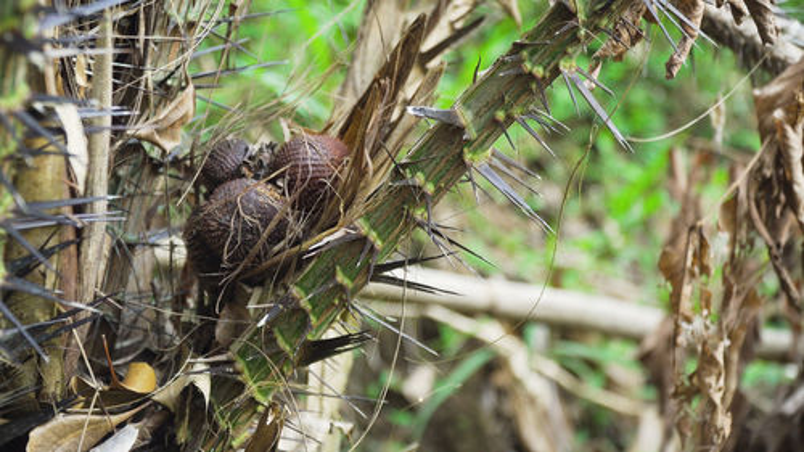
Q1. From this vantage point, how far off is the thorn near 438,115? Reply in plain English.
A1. The depth is 66.3 cm.

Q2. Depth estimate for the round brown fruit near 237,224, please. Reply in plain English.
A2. Roughly 70.5 cm.

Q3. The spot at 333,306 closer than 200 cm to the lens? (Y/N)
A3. Y

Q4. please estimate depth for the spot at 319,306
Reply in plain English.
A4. About 68.7 cm from the camera.

